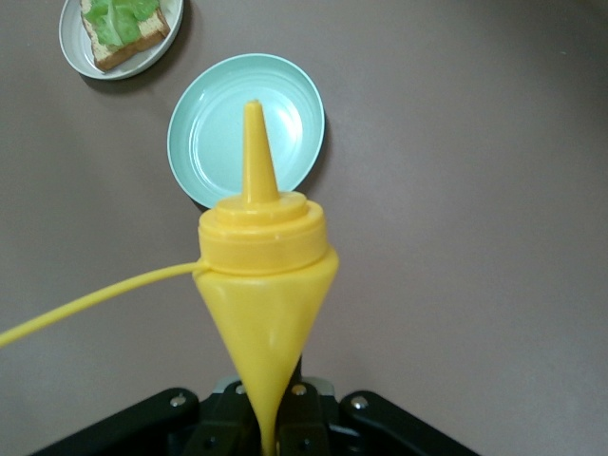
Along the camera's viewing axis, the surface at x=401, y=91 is forty-two centimetres out.
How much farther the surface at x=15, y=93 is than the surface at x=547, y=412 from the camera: twenty-three centimetres.
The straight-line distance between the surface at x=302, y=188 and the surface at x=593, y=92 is thirty-two centimetres.
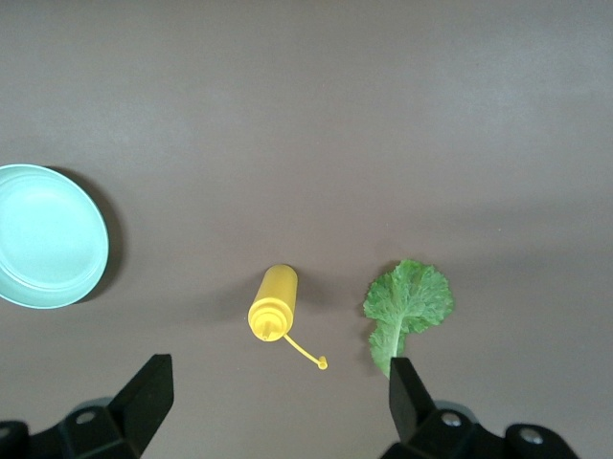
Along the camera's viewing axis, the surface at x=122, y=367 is fifty-five centimetres out.
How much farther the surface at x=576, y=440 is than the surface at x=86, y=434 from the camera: forty-seven centimetres.
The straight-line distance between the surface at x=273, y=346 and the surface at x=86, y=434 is forty-six centimetres.
